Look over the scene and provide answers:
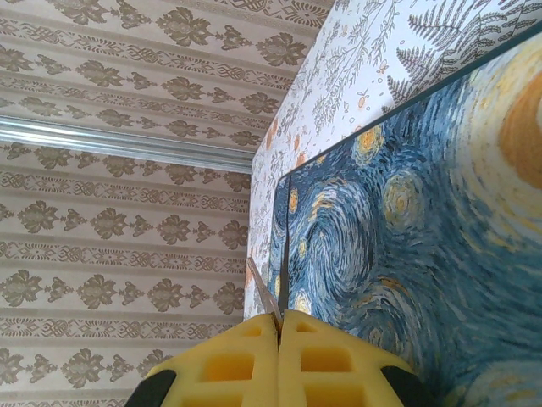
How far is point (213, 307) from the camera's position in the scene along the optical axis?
2.359 feet

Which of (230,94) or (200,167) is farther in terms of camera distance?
(200,167)

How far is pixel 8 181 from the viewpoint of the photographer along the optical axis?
68.0 cm

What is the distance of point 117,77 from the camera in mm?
552

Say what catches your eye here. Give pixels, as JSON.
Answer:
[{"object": "key", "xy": [260, 291]}]

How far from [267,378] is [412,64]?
20.8 cm

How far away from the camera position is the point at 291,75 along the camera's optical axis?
532mm

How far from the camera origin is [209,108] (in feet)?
2.07

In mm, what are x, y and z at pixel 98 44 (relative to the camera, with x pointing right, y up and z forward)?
(-257, 233, 481)

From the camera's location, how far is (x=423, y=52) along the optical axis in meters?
0.20

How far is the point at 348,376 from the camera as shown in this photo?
0.06 meters

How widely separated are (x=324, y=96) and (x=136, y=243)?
1.787 ft

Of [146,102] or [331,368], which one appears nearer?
[331,368]

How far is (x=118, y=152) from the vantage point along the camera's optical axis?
29.37 inches

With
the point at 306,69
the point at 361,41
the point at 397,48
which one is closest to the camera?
the point at 397,48

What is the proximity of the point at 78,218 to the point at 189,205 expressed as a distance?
232 mm

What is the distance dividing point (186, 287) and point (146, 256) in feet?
0.36

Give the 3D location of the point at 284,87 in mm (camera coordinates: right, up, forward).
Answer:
(18, 197, 565)
